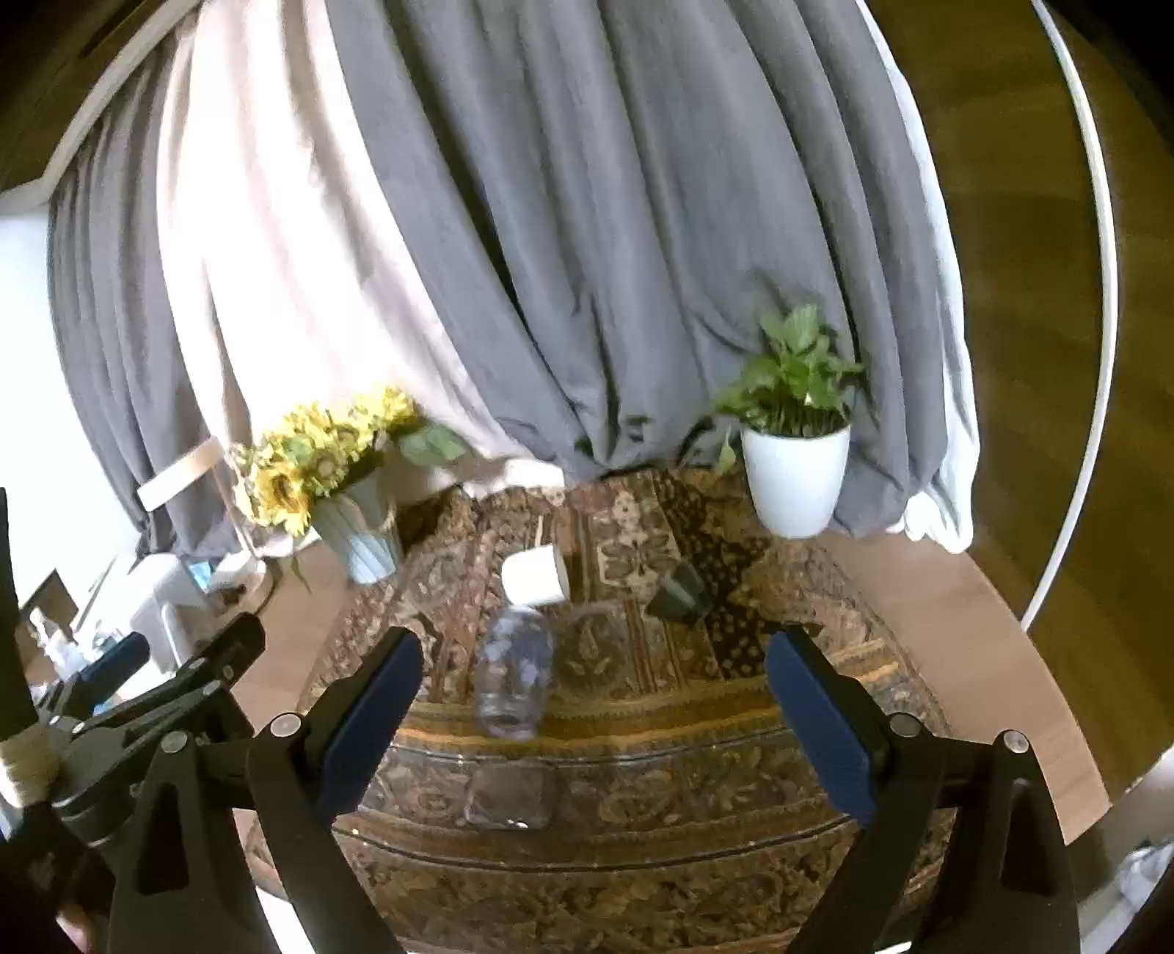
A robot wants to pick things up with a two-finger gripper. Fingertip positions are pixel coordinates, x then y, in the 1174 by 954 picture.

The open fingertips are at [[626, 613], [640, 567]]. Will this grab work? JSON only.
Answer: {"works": false, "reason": "misses"}

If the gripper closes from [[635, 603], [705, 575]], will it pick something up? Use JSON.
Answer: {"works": false, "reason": "slips"}

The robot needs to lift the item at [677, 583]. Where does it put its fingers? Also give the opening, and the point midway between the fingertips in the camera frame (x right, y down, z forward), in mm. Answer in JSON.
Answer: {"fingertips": [[637, 601], [715, 587]], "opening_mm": 81, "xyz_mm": [85, 93, 448]}

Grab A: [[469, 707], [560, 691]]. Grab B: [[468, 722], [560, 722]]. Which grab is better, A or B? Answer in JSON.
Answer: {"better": "A", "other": "off_balance"}

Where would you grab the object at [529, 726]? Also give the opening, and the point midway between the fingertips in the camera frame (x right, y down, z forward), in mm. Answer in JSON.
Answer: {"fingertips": [[468, 685], [560, 685]], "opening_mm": 89, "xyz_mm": [-72, 164, 379]}

